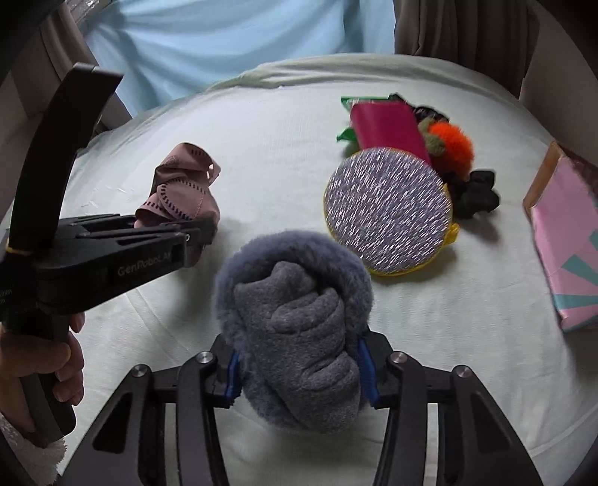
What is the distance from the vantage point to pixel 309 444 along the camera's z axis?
0.10 m

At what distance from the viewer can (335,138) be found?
0.29 meters

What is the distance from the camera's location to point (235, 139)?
32.4cm

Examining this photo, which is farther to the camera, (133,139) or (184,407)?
(133,139)

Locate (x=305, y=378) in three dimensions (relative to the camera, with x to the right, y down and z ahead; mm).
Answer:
(2, 49, 80)

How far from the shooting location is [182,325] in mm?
165

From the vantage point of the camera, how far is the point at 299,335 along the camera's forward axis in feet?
0.27

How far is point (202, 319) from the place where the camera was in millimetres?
167

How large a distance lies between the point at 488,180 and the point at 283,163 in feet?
0.81

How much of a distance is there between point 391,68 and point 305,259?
0.56 metres

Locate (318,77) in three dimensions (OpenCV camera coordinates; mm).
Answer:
(41, -397, 405)

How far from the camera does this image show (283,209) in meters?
0.23

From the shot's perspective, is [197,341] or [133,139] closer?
[197,341]

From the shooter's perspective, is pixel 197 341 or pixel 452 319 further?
pixel 197 341

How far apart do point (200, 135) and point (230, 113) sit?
8.5 cm

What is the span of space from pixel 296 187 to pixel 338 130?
0.14 meters

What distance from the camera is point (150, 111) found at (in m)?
0.52
